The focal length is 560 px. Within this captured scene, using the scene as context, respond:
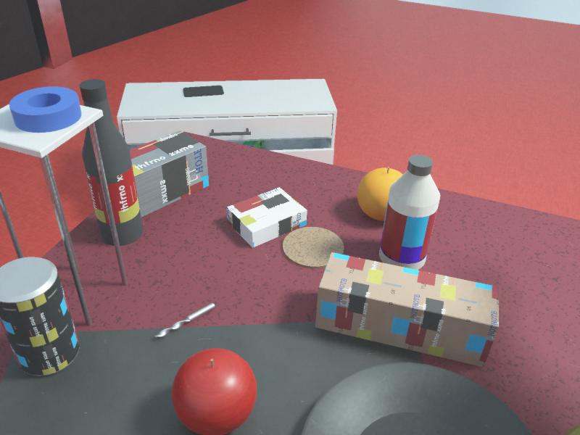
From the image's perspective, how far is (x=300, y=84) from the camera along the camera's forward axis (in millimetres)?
2093

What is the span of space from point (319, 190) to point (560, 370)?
1.442ft

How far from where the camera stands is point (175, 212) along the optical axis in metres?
0.862

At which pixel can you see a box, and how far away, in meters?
[168, 170], 0.843 meters

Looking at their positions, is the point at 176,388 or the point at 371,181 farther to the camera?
the point at 371,181

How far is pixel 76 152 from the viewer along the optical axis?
2602 millimetres

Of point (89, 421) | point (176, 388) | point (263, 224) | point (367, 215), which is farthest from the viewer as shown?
point (367, 215)

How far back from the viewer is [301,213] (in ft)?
2.700

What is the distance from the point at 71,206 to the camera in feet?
7.441

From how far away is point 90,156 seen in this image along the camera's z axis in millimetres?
711

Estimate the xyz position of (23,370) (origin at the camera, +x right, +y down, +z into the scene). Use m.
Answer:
(-0.293, 0.169, 0.616)

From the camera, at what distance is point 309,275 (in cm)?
75.7

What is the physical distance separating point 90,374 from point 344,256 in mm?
320

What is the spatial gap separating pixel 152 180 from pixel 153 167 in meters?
0.021

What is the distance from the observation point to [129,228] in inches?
30.89

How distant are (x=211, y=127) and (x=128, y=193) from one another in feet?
3.861

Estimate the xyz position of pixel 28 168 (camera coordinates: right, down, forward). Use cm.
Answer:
(-115.8, -21.7, 248.4)

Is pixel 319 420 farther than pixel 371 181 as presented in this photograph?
No
